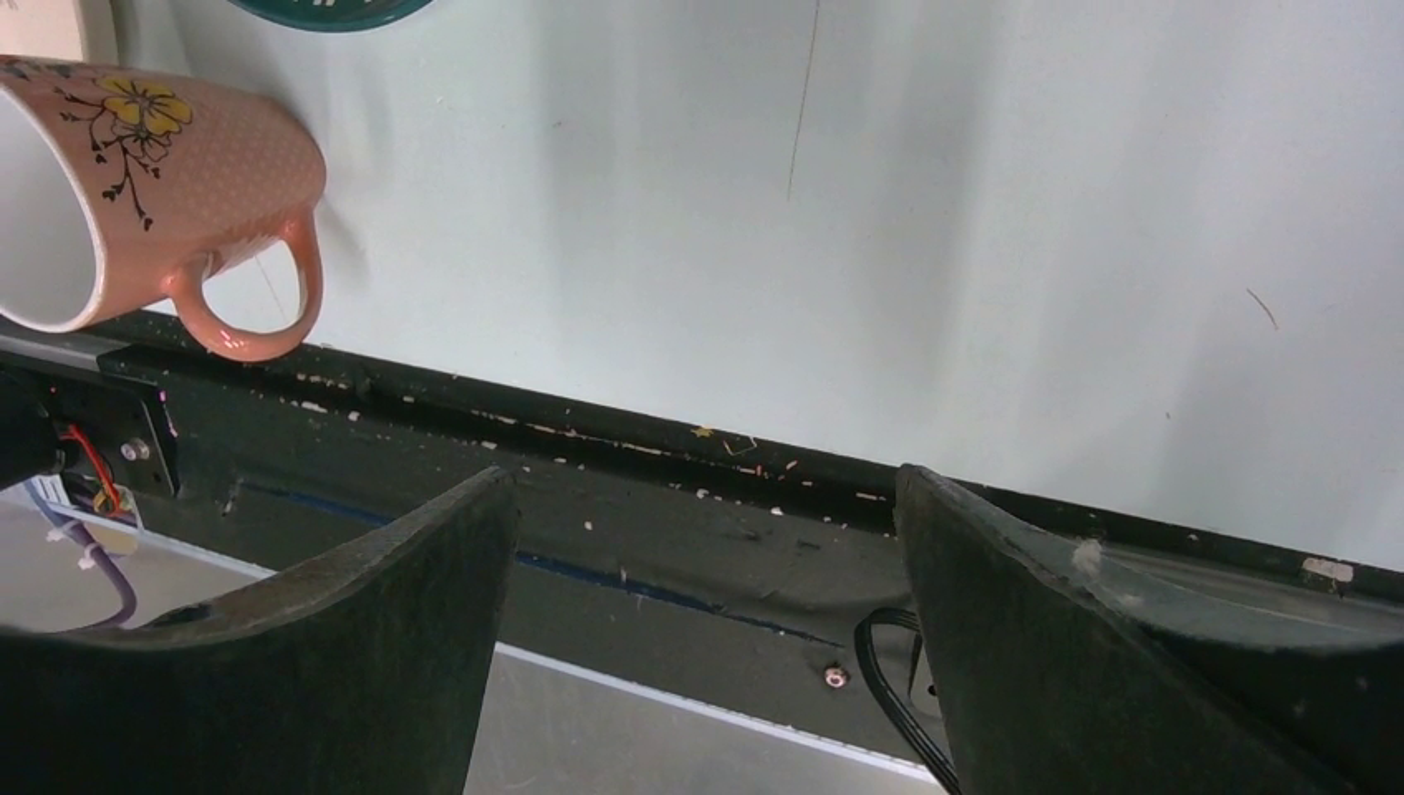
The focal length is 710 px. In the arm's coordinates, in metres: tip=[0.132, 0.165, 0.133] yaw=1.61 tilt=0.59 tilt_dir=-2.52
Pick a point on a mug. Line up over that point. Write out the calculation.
Mug: at (163, 169)
Where the gripper would land: (826, 322)
Gap right in the image ≈ -0.196 m
Gap up in the image ≈ 0.055 m
Image right, in the arm's axes = (cos(yaw), sin(yaw)) = (cos(1.61), sin(1.61)) = (-0.039, 0.999)
Image up, in the arm's axes = (-sin(yaw), cos(yaw)) = (-0.999, -0.039)
Move = gap right · image right + gap up · image up = -0.196 · (-0.039, 0.999) + 0.055 · (-0.999, -0.039) = (-0.047, -0.198) m
New position = tip + move = (0.132, 0.165) + (-0.047, -0.198) = (0.085, -0.033) m
Distance to move = √((-0.047)² + (-0.198)²) = 0.204 m
Lined up before moving (within 0.02 m)? 0.204 ≥ 0.02, so no
